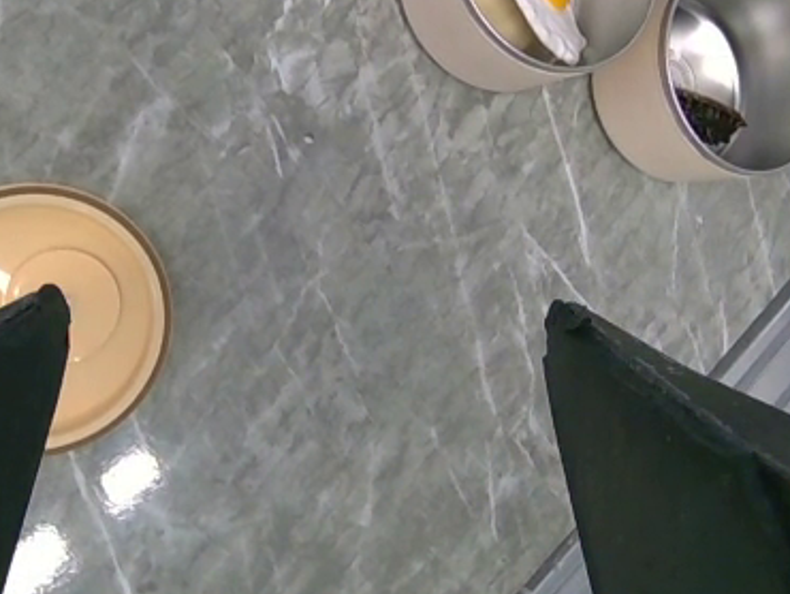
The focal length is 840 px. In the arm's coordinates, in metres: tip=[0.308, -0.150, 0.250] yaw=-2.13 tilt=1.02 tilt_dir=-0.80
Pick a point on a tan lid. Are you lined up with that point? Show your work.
Tan lid: pixel (9, 242)
Spot straight below the gripper: (137, 301)
Error right in the image ≈ -0.053 m
Error up in the image ≈ 0.025 m
Image right, in the arm's axes = (cos(yaw), sin(yaw)) = (cos(-2.13), sin(-2.13)) = (-0.531, -0.848)
Image up, in the arm's axes = (-sin(yaw), cos(yaw)) = (0.848, -0.531)
Move = error right × image right + error up × image up = -0.053 × (-0.531, -0.848) + 0.025 × (0.848, -0.531) = (0.049, 0.032) m
Goal = tip + move = (0.308, -0.150) + (0.049, 0.032) = (0.357, -0.118) m
Distance to move = √(0.049² + 0.032²) = 0.059 m
Lined up (within 0.02 m)? 0.059 ≥ 0.02, so no
